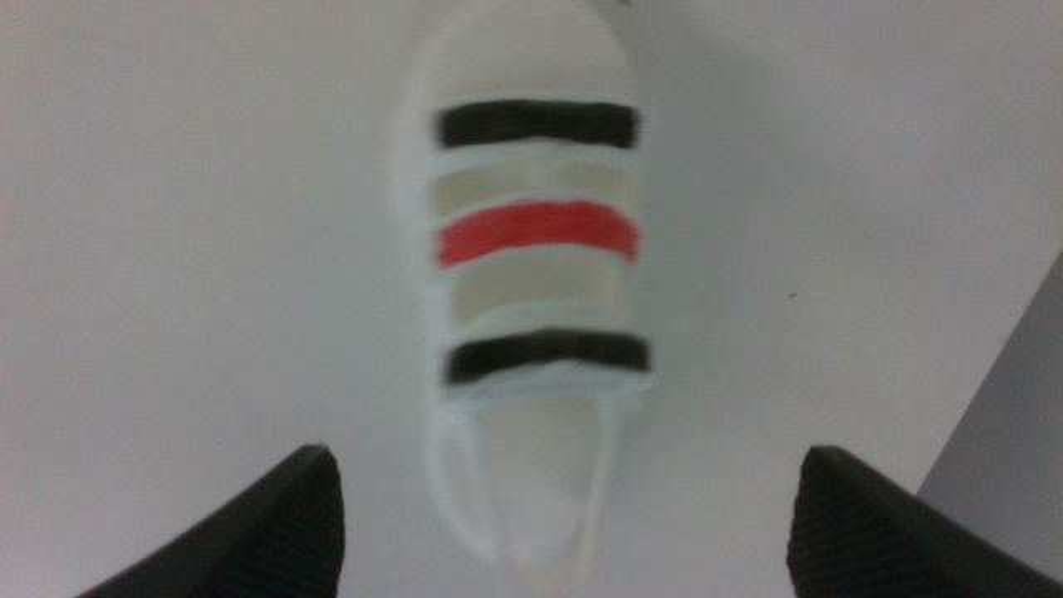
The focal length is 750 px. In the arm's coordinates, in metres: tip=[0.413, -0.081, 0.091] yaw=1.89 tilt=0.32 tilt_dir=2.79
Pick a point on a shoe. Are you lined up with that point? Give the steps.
Shoe: at (532, 283)
Where the gripper would land: (524, 441)
Offset right in the image ≈ 0.001 m
Offset up in the image ≈ 0.034 m
Image right, in the arm's axes = (cos(yaw), sin(yaw)) = (cos(1.89), sin(1.89)) = (-0.314, 0.949)
Image up, in the arm's axes = (-sin(yaw), cos(yaw)) = (-0.949, -0.314)
Move = offset right × image right + offset up × image up = 0.001 × (-0.314, 0.949) + 0.034 × (-0.949, -0.314) = (-0.033, -0.010) m
New position = tip + move = (0.413, -0.081) + (-0.033, -0.010) = (0.380, -0.091) m
Distance to move = √((-0.033)² + (-0.010)²) = 0.034 m
Lined up (within 0.02 m)? 0.034 ≥ 0.02, so no
